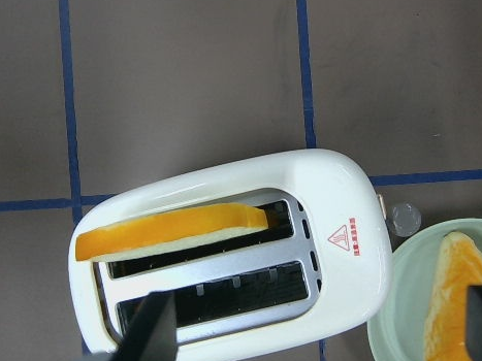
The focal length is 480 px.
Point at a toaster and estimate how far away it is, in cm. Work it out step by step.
Location: (287, 285)
Edges: (73, 298), (385, 227)
Size in pixels = √((385 - 73)² + (298 - 227)²) = 320 px
Actual size ≈ 22.0 cm
Depth = focal length · actual size / size in pixels = 480 · 22.0 / 320 = 33.0 cm
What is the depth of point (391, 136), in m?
0.486
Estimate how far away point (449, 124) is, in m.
0.485
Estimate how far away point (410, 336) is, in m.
0.485
